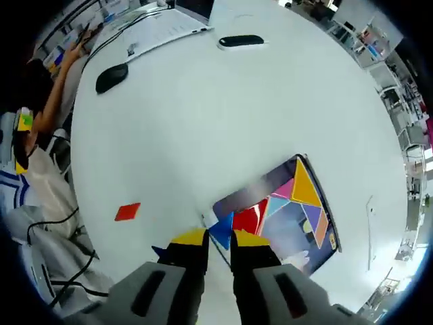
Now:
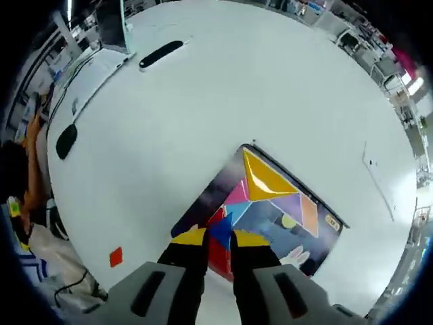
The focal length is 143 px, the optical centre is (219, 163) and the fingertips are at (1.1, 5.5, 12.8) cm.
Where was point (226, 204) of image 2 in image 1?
[271, 196]
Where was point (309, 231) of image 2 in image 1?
[316, 241]
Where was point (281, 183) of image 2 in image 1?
[313, 195]
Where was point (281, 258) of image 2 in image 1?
[287, 257]
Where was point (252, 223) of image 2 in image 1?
[284, 218]
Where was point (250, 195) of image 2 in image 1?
[291, 195]
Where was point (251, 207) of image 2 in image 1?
[288, 205]
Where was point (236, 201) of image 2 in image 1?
[280, 196]
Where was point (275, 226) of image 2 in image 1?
[298, 227]
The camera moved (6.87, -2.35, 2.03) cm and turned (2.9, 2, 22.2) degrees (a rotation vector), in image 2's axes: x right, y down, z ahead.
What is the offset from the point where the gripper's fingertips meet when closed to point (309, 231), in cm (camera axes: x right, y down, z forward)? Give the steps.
Same point in image 1: (316, 241)
Lens distortion: too large to triangulate
Depth ≈ 14.1 cm
Right of the camera ≈ 11.6 cm
Down from the camera ≈ 8.8 cm
From the fingertips = (right, down, depth) - fingertips = (11.6, 8.8, 14.1) - (1.1, 5.5, 12.8) = (10.5, 3.3, 1.3) cm
Is that point where the fingertips would close? no
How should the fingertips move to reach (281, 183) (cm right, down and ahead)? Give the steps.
Same point in image 1: (313, 195)
Lens distortion: too large to triangulate
Depth ≈ 16.0 cm
Right of the camera ≈ 7.6 cm
Down from the camera ≈ 2.4 cm
From the fingertips = (right, down, depth) - fingertips = (7.6, 2.4, 16.0) - (1.1, 5.5, 12.8) = (6.5, -3.1, 3.2) cm
Is that point where the fingertips would close? no
